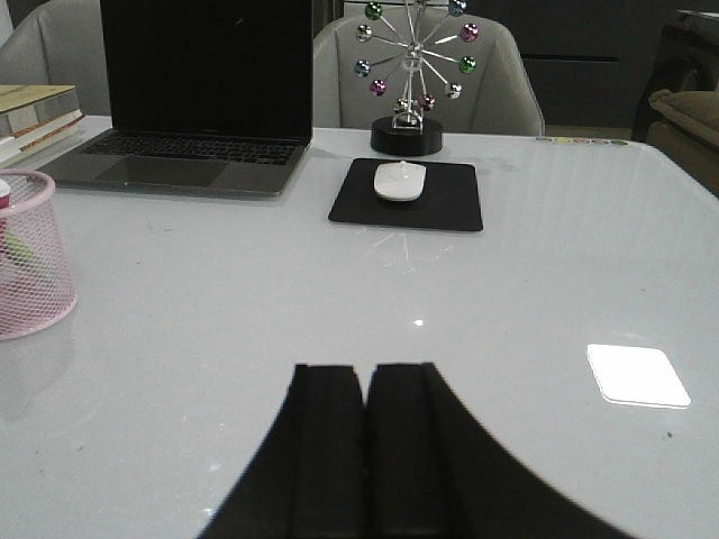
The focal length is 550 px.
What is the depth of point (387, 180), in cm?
63.3
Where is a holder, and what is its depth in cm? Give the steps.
Position in the image: (38, 294)
Edges: (38, 172), (38, 329)
Size in the image = 329 - 172 = 157 px
True size: about 11.8 cm
Depth = focal length * true size / size in the image = 550 * 11.8 / 157 = 41.3 cm
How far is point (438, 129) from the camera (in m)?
0.788
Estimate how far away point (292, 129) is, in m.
0.803
